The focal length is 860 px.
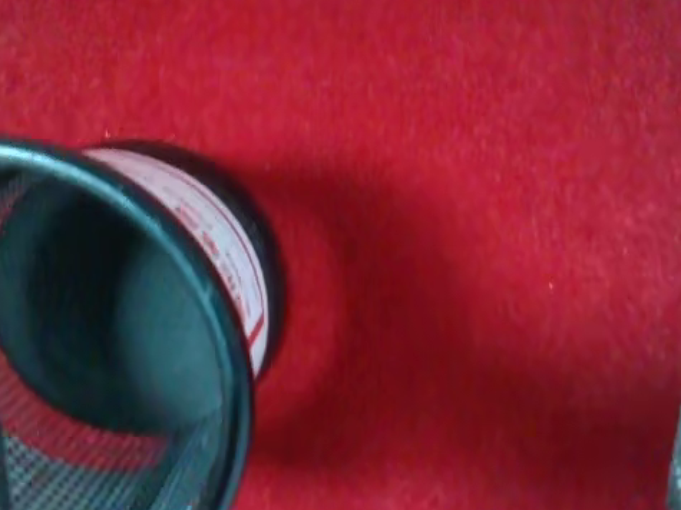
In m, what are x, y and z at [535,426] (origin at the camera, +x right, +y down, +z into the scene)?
(0.054, 0.047, 0.243)

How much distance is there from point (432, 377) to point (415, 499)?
35 mm

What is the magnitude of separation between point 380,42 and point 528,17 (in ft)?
0.127

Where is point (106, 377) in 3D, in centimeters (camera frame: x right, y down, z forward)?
(-6.4, 3.4, 23.7)

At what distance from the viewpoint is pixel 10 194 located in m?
0.216

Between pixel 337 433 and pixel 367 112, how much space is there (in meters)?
0.090

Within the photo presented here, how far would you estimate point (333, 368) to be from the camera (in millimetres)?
242

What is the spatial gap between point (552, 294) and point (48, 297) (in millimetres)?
137

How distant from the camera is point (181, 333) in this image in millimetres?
237

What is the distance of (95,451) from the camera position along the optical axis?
8.73 inches

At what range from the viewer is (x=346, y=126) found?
233 millimetres

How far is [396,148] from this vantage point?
0.766ft

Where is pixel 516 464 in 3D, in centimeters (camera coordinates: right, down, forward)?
(4.9, 5.8, 24.4)

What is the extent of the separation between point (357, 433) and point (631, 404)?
0.075 m

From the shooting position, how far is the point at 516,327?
0.239 meters

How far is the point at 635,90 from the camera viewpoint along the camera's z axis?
0.230m

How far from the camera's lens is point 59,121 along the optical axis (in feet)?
0.770

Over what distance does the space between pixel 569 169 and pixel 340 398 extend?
8.8cm
